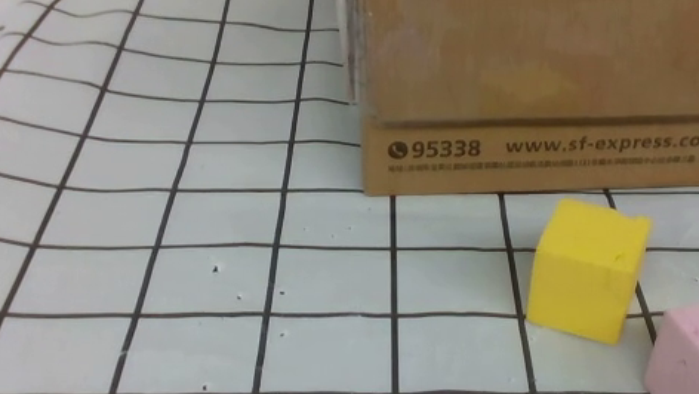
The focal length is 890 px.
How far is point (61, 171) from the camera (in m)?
0.411
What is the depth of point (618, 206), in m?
0.402
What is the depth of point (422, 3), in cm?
33.6
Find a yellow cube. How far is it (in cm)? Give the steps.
Location: (591, 251)
Edge pixels: (569, 331), (602, 207)
Size in the image = √((602 − 569)² + (331 − 207)²) = 128 px
True size ≈ 4.9 cm
Depth = focal length × true size ÷ size in the image = 890 × 4.9 ÷ 128 = 34.1 cm
